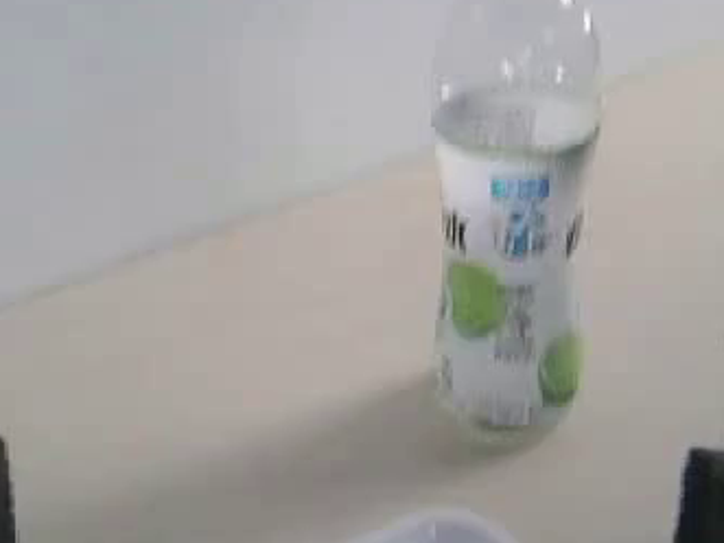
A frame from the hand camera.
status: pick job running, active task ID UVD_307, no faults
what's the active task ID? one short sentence The active task ID is UVD_307.
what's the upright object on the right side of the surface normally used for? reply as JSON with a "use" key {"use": "holding a drink"}
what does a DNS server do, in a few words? Translates domain names to IP addresses
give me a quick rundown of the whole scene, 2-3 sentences A clear bottle with a white label and green round shapes on it stands on a pale beige surface, casting a soft shadow to the left. Behind the surface is a plain light grey area. Part of a smooth whitish object shows at the bottom edge, with dark bits at the lower left and right edges.
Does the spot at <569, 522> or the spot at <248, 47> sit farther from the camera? spot at <248, 47>
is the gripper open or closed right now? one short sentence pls The gripper is open.
